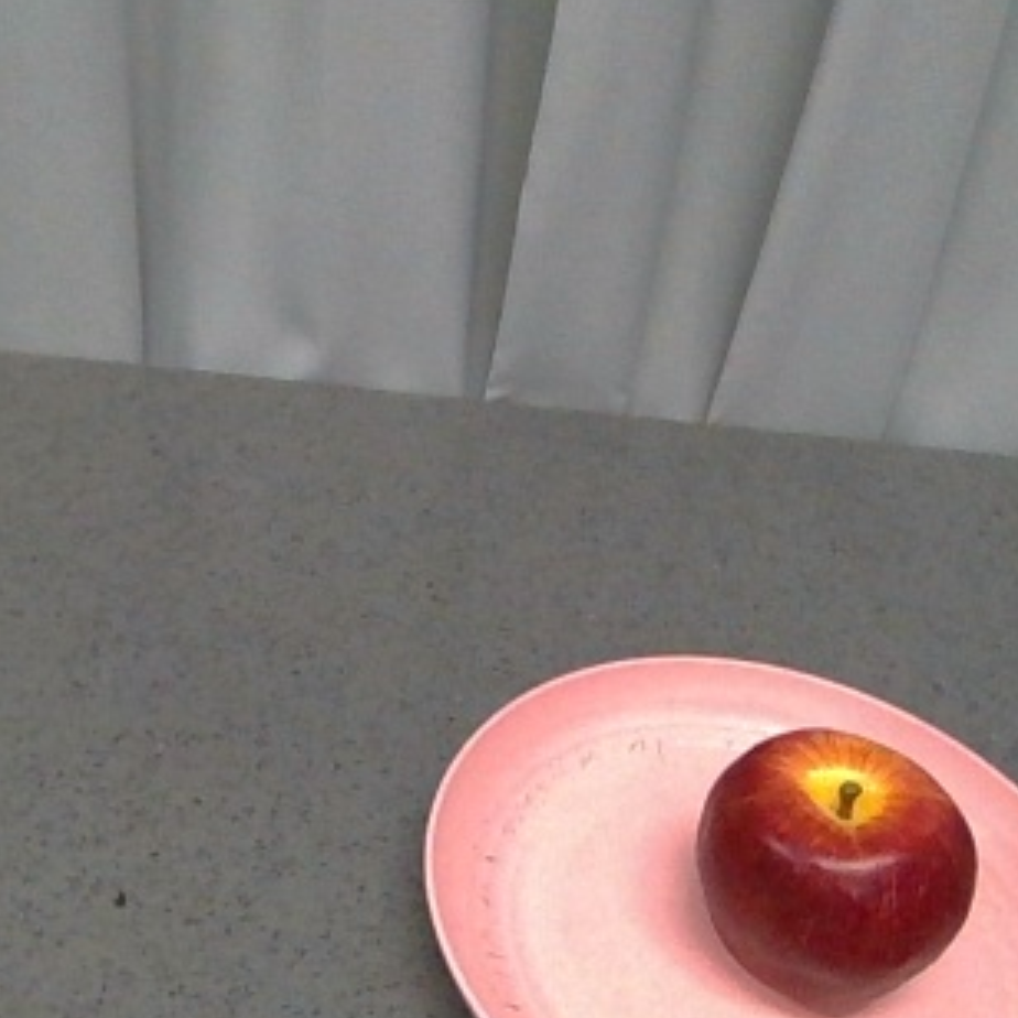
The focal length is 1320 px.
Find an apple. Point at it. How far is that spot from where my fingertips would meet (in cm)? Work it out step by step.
Where the fingertips would meet: pixel (488, 776), depth: about 10.2 cm
Apple: pixel (837, 864), depth: about 38.1 cm
Ahead = object depth - fingertip depth = 38.1 - 10.2 = 27.9 cm
Right of the fingertips: about 13.0 cm
Down from the fingertips: about 7.7 cm
Total distance = sqrt(ahead^2 + right^2 + down^2) = sqrt(27.9^2 + 13.0^2 + 7.7^2) = 31.7 cm
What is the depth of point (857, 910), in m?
0.378
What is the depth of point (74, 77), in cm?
68.6
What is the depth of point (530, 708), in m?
0.496
